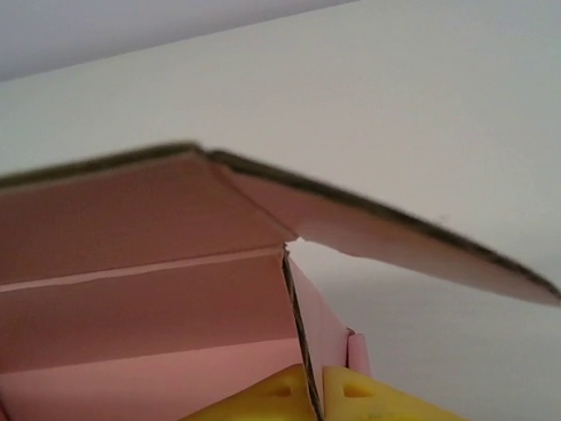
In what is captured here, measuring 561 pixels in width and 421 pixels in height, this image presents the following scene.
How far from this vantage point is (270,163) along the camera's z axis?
30.3 centimetres

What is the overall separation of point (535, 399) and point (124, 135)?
361 mm

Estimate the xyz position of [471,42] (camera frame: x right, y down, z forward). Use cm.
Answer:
(14.6, -12.8, 33.2)

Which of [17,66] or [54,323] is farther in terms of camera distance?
[17,66]

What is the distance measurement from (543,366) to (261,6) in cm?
48.5

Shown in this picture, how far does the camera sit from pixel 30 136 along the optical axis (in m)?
0.462

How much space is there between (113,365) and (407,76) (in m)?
0.270

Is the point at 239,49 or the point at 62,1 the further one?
the point at 62,1

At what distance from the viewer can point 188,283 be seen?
109 millimetres

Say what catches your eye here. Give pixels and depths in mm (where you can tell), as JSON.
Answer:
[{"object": "lid panel", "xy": [394, 236]}, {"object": "paper box", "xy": [119, 310], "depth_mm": 126}]

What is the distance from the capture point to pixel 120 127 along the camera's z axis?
41.3cm

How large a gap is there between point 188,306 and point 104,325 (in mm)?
32

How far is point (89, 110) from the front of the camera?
465mm

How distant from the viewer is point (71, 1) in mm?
571

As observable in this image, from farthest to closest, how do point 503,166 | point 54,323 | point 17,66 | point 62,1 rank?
point 17,66 → point 62,1 → point 503,166 → point 54,323

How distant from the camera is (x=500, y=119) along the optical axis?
0.850 ft

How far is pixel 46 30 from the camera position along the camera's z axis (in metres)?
0.609

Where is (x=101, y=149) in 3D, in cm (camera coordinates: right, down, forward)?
(-15.2, -5.2, 39.5)
